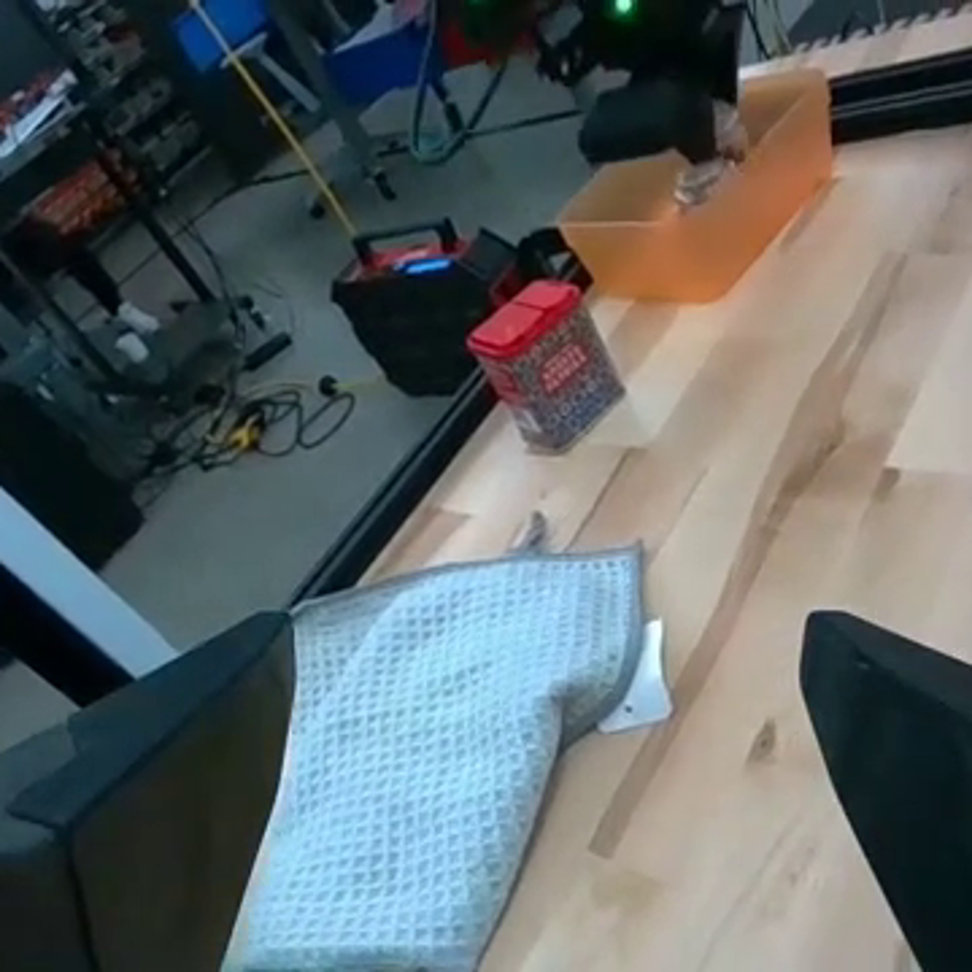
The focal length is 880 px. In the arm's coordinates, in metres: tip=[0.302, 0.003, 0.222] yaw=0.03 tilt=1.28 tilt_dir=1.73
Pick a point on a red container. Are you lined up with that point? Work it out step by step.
Red container: pixel (538, 349)
Spot straight below the gripper: below the image
Gap right in the image ~ -0.042 m
Gap up in the image ~ 0.381 m
Image right, in the arm's axes = (cos(yaw), sin(yaw)) = (cos(0.03), sin(0.03)) = (1.000, 0.030)
Image up, in the arm's axes = (-sin(yaw), cos(yaw)) = (-0.030, 1.000)
Move = gap right * image right + gap up * image up = -0.042 * (1.000, 0.030) + 0.381 * (-0.030, 1.000) = (-0.053, 0.380) m
New position = tip + move = (0.302, 0.003) + (-0.053, 0.380) = (0.249, 0.383) m
Distance to move = sqrt((-0.053)**2 + 0.380**2) = 0.384 m
Lined up (within 0.02 m)? 0.384 >= 0.02, so no
